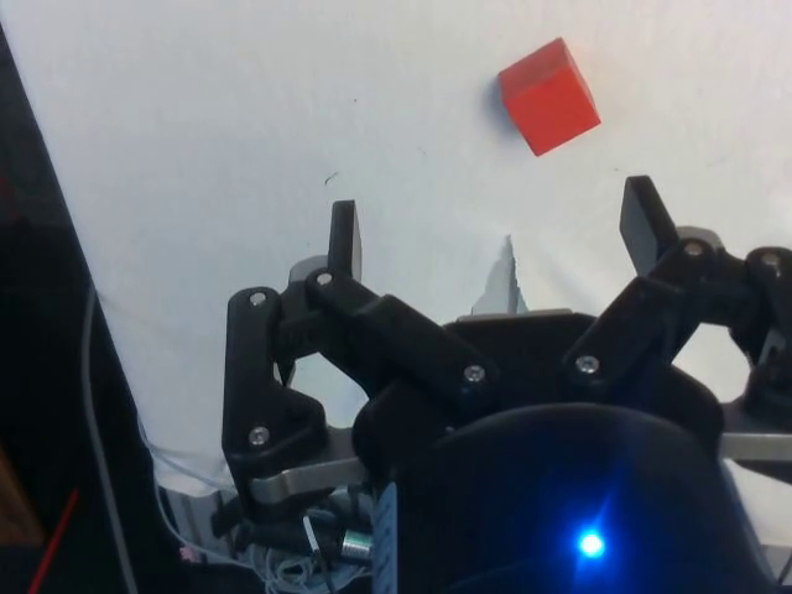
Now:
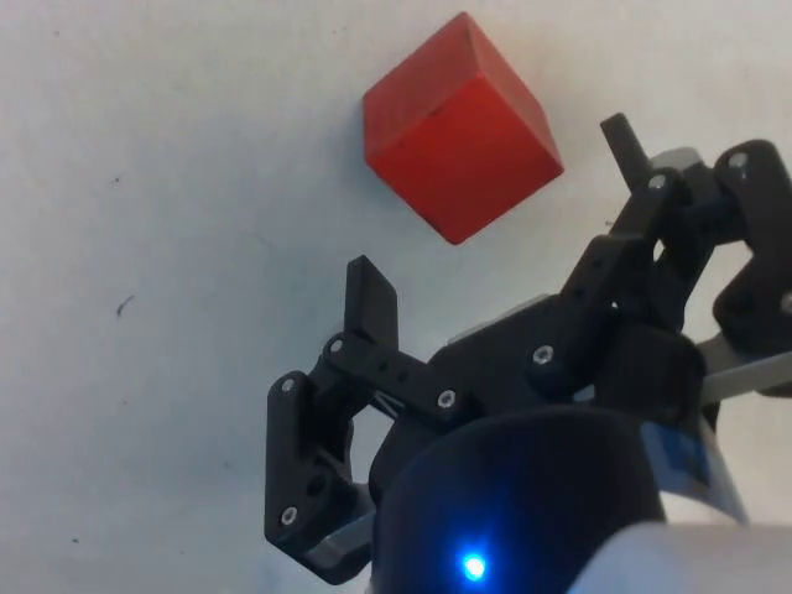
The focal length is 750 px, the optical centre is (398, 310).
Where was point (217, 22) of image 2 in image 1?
[435, 23]
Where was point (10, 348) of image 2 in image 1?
[254, 194]
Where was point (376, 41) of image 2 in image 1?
[513, 46]
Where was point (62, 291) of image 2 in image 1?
[299, 162]
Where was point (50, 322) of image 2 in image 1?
[284, 181]
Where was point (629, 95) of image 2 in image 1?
[638, 96]
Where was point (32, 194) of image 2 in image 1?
[306, 101]
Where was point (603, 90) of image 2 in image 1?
[625, 91]
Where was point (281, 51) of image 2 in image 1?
[463, 43]
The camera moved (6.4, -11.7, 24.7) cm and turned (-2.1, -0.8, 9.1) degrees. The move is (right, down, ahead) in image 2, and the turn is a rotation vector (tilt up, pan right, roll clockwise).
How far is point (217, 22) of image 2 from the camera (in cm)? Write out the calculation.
In image 1: (435, 23)
Lens distortion: small
Without the rotation = (435, 23) rotated by (2.1, 0.8, -9.1) degrees = (397, -12)
Parallax in x = 397 - 217 = 180 px
Pixels from centre = 397 - 398 = -1 px
Depth = (focal length * move right - pixels from centre * move ahead) / parallax = (750 * 6.4 - (-1) * 24.7) / 180 = (4800 - (-24.7)) / 180 = 4824.7 / 180 = 26.8 cm
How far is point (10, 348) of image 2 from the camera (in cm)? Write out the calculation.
In image 1: (254, 194)
Lens distortion: small
Without the rotation = (254, 194) rotated by (2.1, 0.8, -9.1) degrees = (245, 190)
Parallax in x = 245 - 10 = 235 px
Pixels from centre = 245 - 398 = -153 px
Depth = (focal length * move right - pixels from centre * move ahead) / parallax = (750 * 6.4 - (-153) * 24.7) / 235 = (4800 - (-3779.1)) / 235 = 8579.1 / 235 = 36.5 cm
